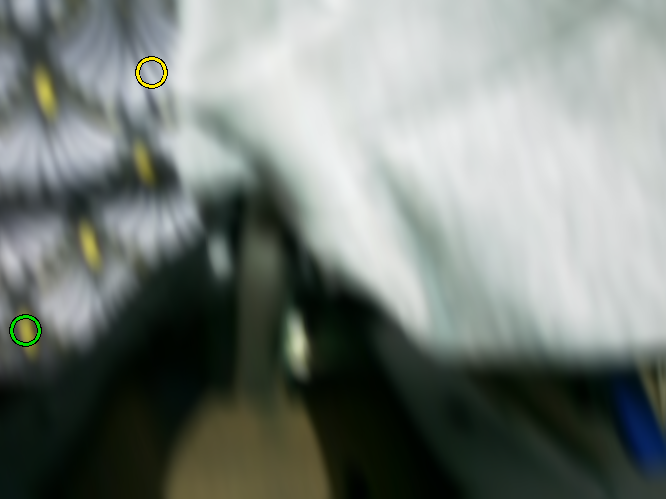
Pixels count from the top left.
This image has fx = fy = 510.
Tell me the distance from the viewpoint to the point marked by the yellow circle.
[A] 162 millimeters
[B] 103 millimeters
[B] 103 millimeters

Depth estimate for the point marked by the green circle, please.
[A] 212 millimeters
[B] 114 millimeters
[B] 114 millimeters

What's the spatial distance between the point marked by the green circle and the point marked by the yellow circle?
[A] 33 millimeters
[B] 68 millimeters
[B] 68 millimeters

